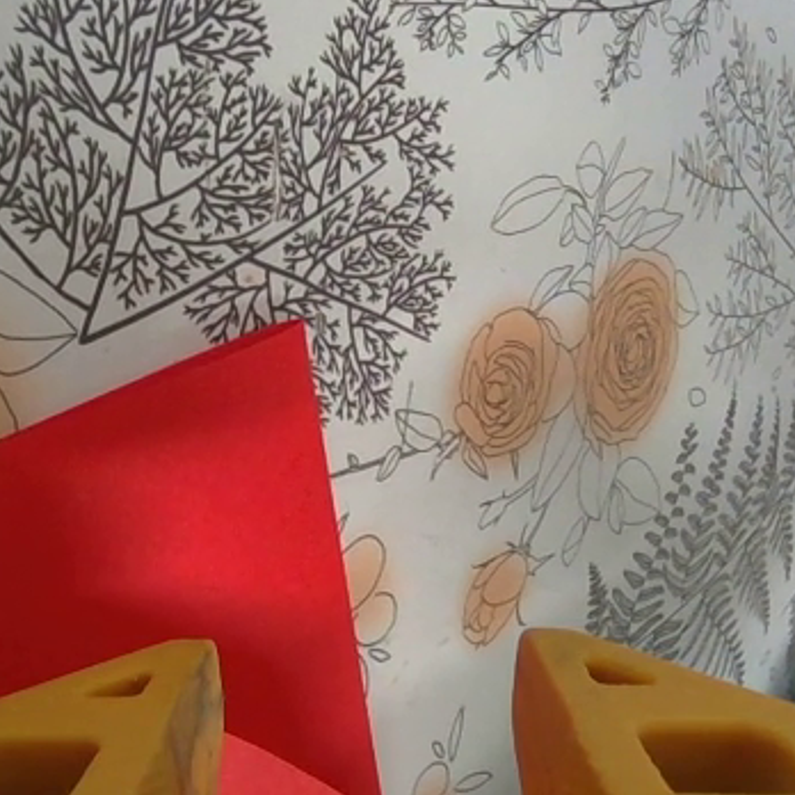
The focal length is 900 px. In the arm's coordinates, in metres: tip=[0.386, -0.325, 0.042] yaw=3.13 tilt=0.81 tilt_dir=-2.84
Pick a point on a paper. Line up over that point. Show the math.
Paper: at (163, 512)
Spot straight below the gripper: (208, 588)
Gap right in the image ≈ -0.006 m
Gap up in the image ≈ 0.012 m
Image right, in the arm's axes = (cos(yaw), sin(yaw)) = (cos(3.13), sin(3.13)) = (-1.000, 0.012)
Image up, in the arm's axes = (-sin(yaw), cos(yaw)) = (-0.012, -1.000)
Move = gap right * image right + gap up * image up = -0.006 * (-1.000, 0.012) + 0.012 * (-0.012, -1.000) = (0.006, -0.012) m
Goal = tip + move = (0.386, -0.325) + (0.006, -0.012) = (0.392, -0.337) m
Distance to move = sqrt(0.006^2 + (-0.012)^2) = 0.013 m
Lined up before the move (within 0.02 m)? 0.013 < 0.02, so yes
